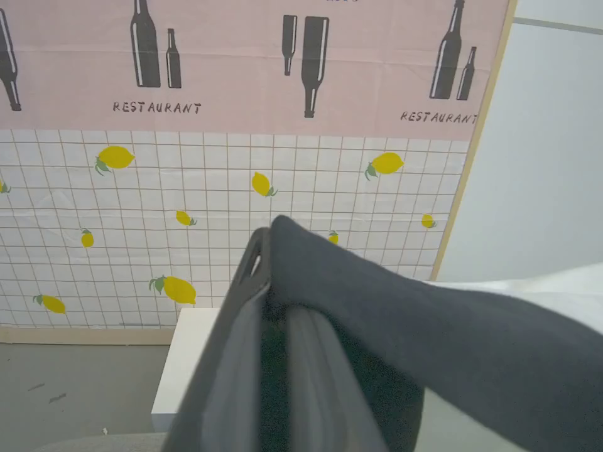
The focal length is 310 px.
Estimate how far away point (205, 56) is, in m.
0.581
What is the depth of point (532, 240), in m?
0.996
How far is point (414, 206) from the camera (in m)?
0.732
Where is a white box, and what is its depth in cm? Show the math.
Pixel: (183, 370)
Edges: (152, 424), (201, 308)
Apparent span = sqrt((201 - 152)**2 + (424 - 308)**2) = 126 px
Real span ~ 28.7 cm
Distance from the camera = focal length * real span / apparent span = 310 * 28.7 / 126 = 70.6 cm
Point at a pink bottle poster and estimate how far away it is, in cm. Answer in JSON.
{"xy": [236, 62], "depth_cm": 58.9}
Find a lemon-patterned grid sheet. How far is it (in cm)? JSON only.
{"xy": [173, 208], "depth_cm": 70.8}
